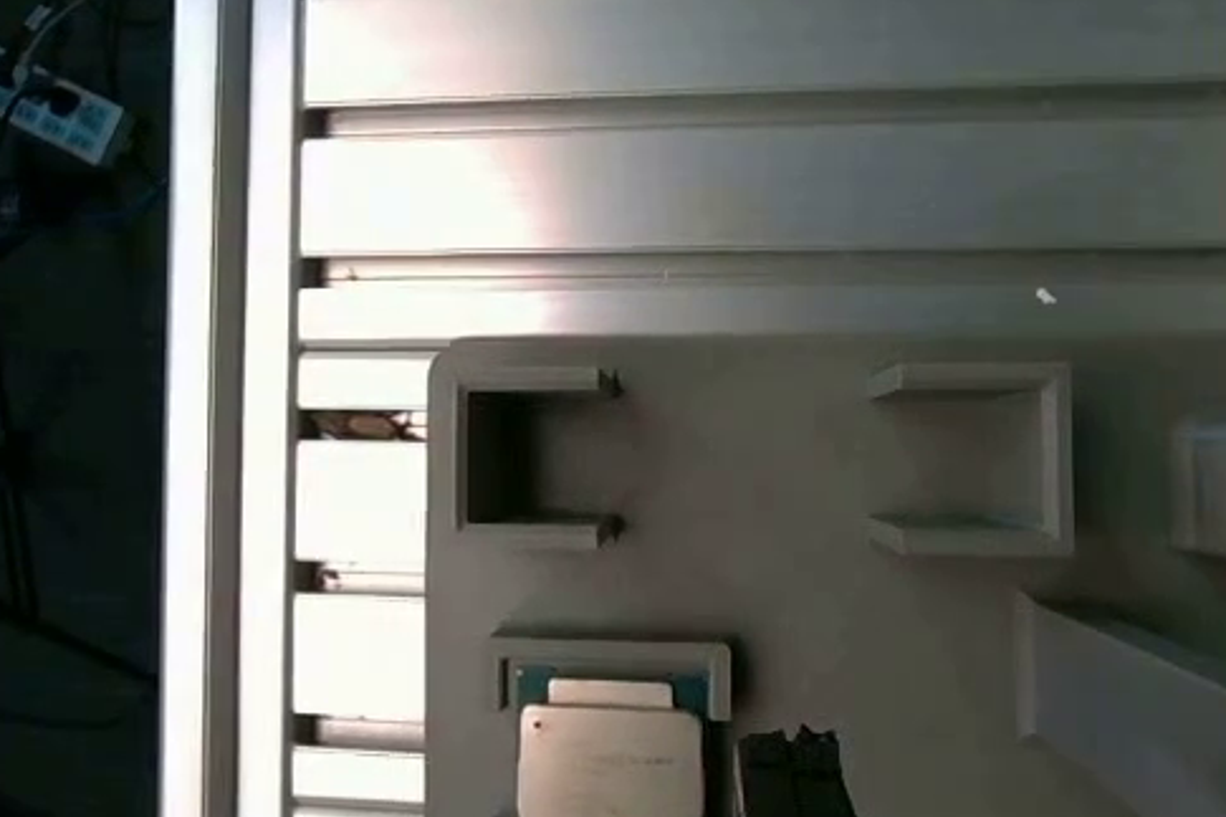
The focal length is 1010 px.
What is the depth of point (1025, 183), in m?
0.239
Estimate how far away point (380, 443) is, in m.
0.258
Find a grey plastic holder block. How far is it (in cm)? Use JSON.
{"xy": [984, 428], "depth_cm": 23.2}
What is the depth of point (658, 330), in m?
0.249
